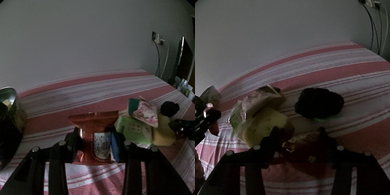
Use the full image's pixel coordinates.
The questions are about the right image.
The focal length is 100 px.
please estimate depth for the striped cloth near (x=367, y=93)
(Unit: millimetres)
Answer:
137
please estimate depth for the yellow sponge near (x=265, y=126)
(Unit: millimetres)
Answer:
128
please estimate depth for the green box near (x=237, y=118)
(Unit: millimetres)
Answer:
155
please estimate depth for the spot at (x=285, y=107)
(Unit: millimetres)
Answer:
175
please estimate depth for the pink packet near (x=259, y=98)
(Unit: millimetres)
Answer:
147
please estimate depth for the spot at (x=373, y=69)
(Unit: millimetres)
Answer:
175
